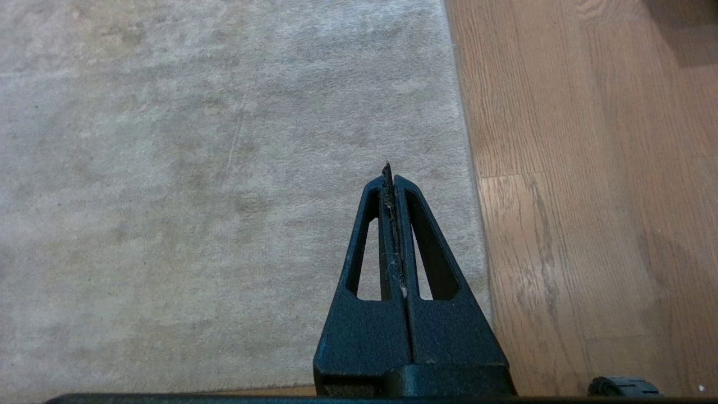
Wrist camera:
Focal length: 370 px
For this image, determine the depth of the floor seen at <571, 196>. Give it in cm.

65.5 cm

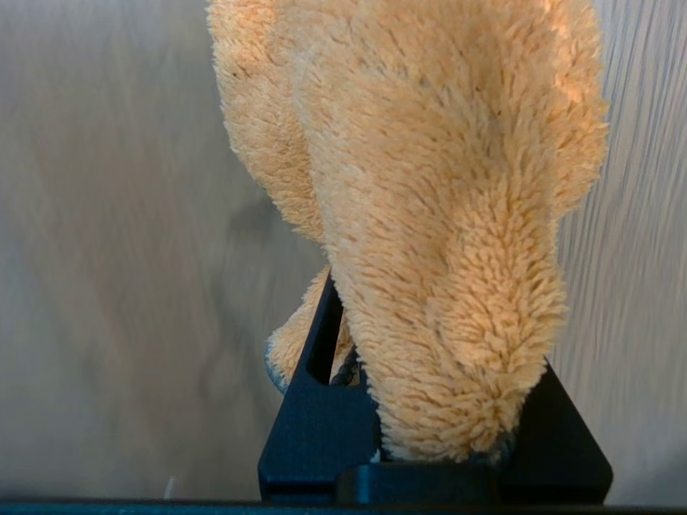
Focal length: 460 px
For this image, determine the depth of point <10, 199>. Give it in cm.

31.2 cm

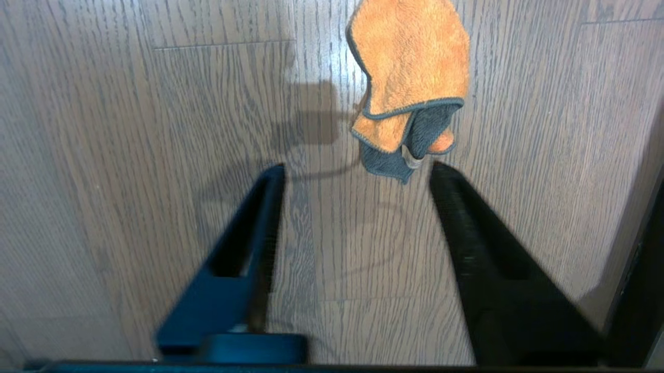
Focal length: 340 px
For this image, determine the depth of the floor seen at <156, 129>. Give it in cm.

31.7 cm

